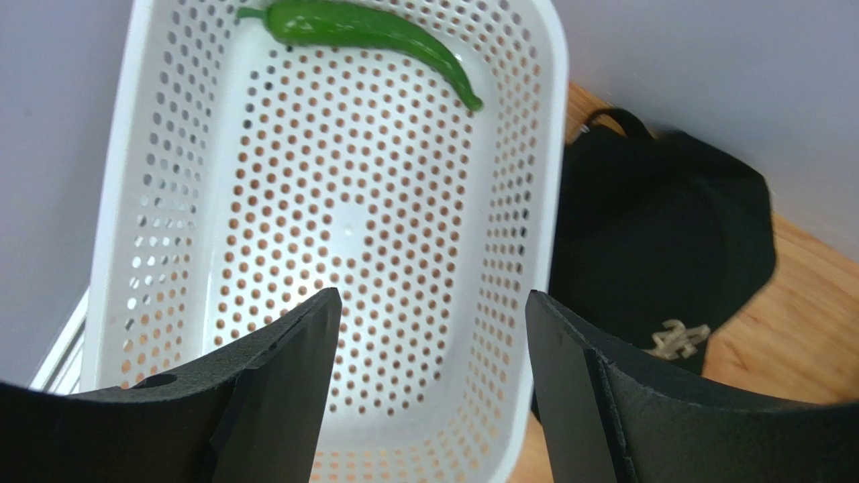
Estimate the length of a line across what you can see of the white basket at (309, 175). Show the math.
Real size ≈ 24.1 cm
Edge pixels: (101, 206), (550, 252)
Size in the image = √((550 - 101)² + (252 - 206)²) = 451 px
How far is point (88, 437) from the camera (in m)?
0.045
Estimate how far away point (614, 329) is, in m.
0.291
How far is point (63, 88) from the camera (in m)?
0.243
